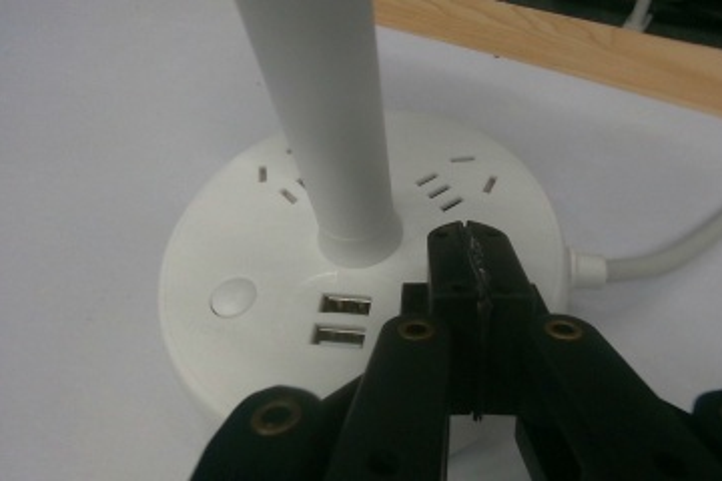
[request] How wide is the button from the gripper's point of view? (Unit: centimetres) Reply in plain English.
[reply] Just about 1.2 cm.
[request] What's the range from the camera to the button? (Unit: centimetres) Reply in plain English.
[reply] 11.5 cm or so.
